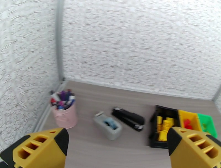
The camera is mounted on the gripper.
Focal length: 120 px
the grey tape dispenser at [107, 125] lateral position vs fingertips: Left 2.5 cm
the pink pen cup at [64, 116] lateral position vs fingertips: Left 16.7 cm
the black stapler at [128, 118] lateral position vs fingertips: Right 5.7 cm
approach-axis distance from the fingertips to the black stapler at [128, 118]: 27.3 cm
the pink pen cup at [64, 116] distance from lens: 34.5 cm
